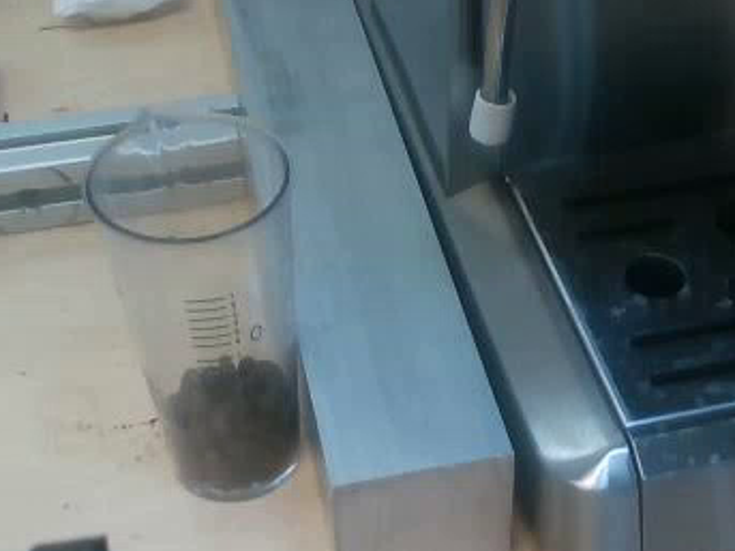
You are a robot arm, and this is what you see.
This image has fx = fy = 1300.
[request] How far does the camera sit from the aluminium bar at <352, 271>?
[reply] About 15.7 inches.
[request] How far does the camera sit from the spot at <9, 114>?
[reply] About 21.3 inches.
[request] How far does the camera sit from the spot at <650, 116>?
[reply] About 16.5 inches.
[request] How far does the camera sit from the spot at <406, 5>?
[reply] About 17.8 inches.
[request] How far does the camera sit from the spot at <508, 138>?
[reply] About 16.1 inches.
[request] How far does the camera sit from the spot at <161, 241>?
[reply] About 12.5 inches.
